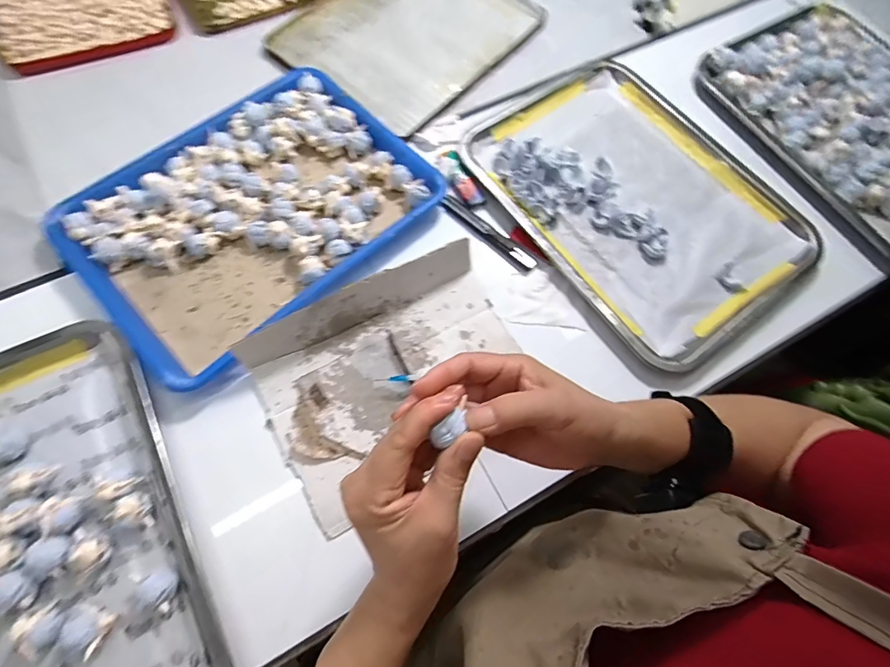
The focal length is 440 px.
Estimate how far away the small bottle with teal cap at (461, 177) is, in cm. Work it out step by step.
Opposite edges: (443, 153), (477, 206)
Physical span ≈ 7.1 cm
Span in pixels = √((477 - 443)² + (206 - 153)²) = 63 px
Depth = focal length · physical span / span in pixels = 440 · 7.1 / 63 = 49.6 cm
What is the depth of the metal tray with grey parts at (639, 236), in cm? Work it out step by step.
Opposite edges: (542, 95), (751, 324)
Physical span ≈ 33.4 cm
Span in pixels = √((751 - 542)² + (324 - 95)²) = 310 px
Depth = focal length · physical span / span in pixels = 440 · 33.4 / 310 = 47.4 cm
